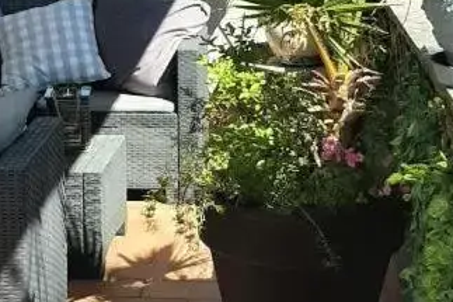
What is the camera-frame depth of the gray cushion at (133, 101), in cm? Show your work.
Edge pixels: (90, 101), (175, 103)
Real span across the line of sight ≈ 35.1 cm
Span in the image = √((175 - 90)² + (103 - 101)²) = 85 px
Focal length ≈ 1150 px
Distance = focal length × real span / span in the image = 1150 × 35.1 / 85 = 474.9 cm
